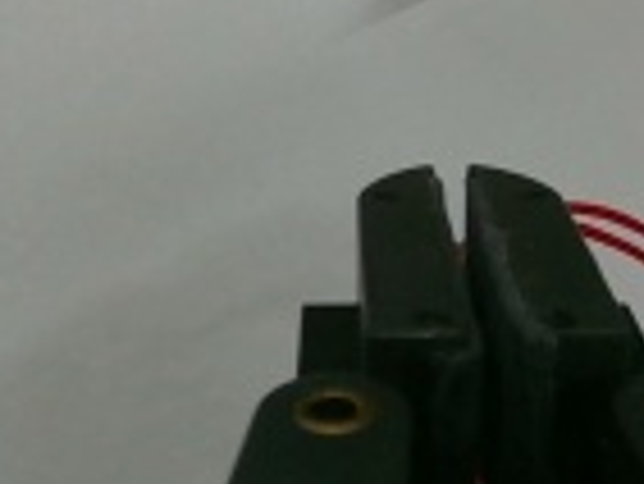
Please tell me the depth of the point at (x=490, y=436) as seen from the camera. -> 8.5 cm
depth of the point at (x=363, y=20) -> 19.2 cm
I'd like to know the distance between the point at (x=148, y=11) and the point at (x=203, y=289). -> 6.2 cm
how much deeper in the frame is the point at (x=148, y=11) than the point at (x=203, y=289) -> 2.9 cm
